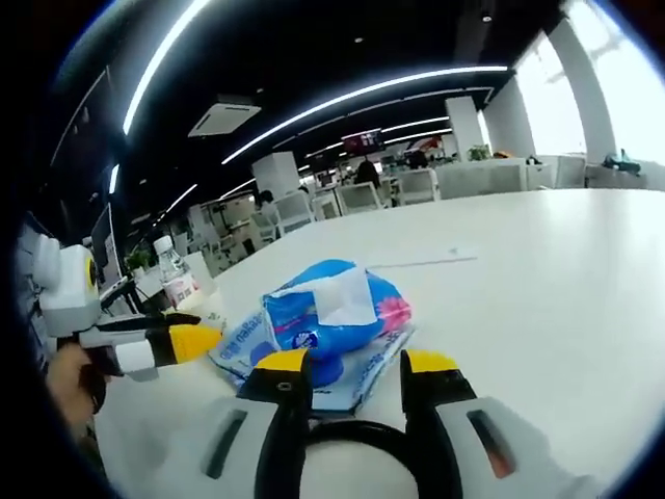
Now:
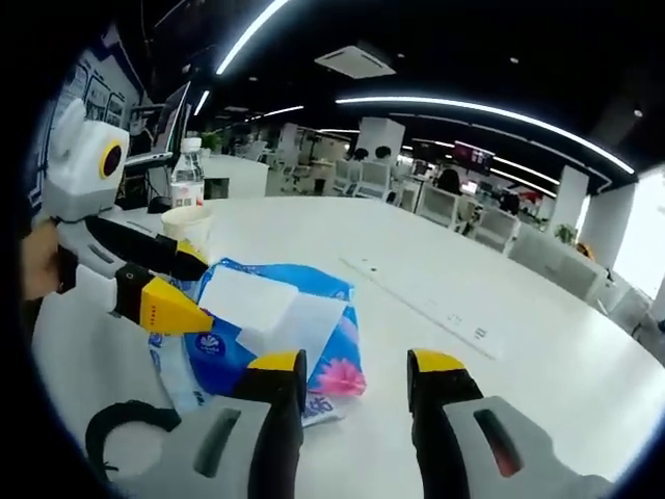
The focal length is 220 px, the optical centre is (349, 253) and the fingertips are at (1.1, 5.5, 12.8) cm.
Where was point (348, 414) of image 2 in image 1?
[413, 330]
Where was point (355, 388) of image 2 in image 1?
[404, 312]
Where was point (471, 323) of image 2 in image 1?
[442, 250]
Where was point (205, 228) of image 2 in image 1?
[219, 298]
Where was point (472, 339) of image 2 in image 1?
[449, 257]
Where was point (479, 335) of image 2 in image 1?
[453, 252]
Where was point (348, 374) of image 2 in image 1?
[394, 305]
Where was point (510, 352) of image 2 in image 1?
[485, 249]
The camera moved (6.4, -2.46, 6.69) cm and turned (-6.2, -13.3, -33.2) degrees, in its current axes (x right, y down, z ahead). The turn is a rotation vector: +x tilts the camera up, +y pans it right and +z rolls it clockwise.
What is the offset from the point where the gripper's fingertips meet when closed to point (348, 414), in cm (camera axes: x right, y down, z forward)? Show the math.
Same point in image 1: (413, 330)
Lens distortion: large, but it mostly cancels out here
Corrected for the turn = (413, 330) rotated by (6.2, 13.3, 33.2) degrees = (416, 347)
Disparity in x = 416 − 348 = 68 px
Pixels from centre = 416 − 349 = 67 px
Depth = (focal length × move right − pixels from centre × move ahead) ÷ disparity = (220 × 6.4 − 67 × 6.69) ÷ 68 = (1408 − 448.23) ÷ 68 = 959.77 ÷ 68 = 14.1 cm
Right of the camera ≈ -0.1 cm
Down from the camera ≈ 12.8 cm
Offset = (right, down, depth) − fingertips = (-0.1, 12.8, 14.1) − (1.1, 5.5, 12.8) = (-1.2, 7.3, 1.3) cm
Between the fingers? no
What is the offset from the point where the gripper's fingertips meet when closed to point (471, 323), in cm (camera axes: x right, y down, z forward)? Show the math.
Same point in image 1: (442, 250)
Lens distortion: too large to triangulate
Estimated depth ≈ 28.1 cm
Right of the camera ≈ 18.2 cm
Down from the camera ≈ 10.5 cm
Offset = (right, down, depth) − fingertips = (18.2, 10.5, 28.1) − (1.1, 5.5, 12.8) = (17.1, 5.0, 15.3) cm
Between the fingers? no
